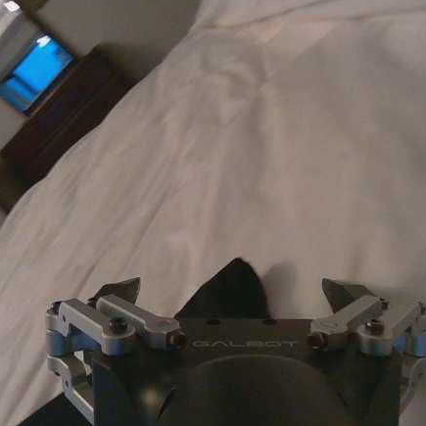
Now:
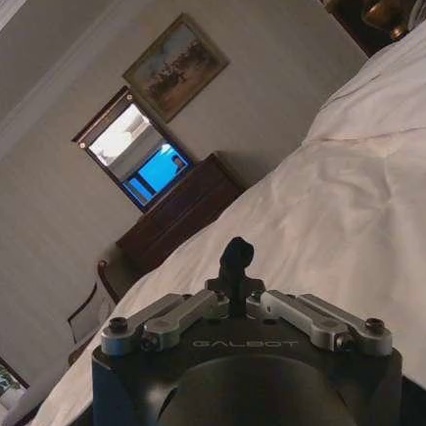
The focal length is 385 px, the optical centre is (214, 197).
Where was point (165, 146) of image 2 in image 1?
[42, 39]
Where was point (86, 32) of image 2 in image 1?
out of view
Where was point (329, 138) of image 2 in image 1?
[214, 24]
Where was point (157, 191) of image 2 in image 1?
[39, 93]
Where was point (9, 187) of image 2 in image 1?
out of view
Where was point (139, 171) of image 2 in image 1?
[15, 71]
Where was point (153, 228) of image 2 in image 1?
[39, 134]
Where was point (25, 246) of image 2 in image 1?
out of view
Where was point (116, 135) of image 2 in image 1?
out of view
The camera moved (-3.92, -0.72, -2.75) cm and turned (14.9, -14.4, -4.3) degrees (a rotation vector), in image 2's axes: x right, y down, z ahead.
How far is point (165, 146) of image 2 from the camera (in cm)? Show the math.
Same point in image 1: (42, 39)
Lens distortion: small
Without the rotation = (42, 39) rotated by (-14.9, 14.4, 4.3) degrees = (163, 147)
Parallax in x = 163 − 165 = -2 px, too small to triangulate
Estimated depth ≈ 356.6 cm
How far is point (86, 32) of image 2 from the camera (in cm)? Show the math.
Same point in image 1: out of view, so can't triangulate
Estimated depth ≈ 341.3 cm
